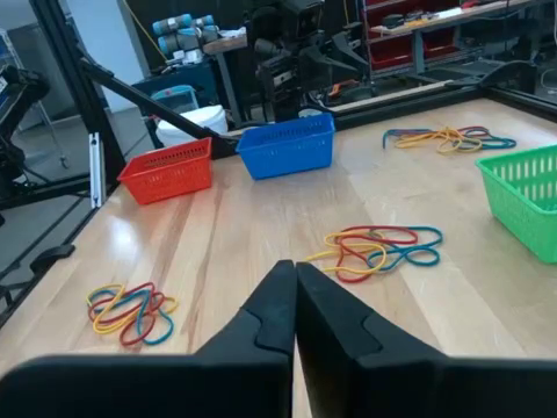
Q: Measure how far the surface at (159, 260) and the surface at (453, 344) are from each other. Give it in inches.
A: 12.7 in.
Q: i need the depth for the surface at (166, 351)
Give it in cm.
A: 31.3 cm.
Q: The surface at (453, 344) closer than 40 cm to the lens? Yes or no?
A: Yes.
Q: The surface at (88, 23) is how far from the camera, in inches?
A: 148.0 in.
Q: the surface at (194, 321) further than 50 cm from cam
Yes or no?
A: No.
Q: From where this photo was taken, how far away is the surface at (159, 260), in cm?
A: 44.7 cm.
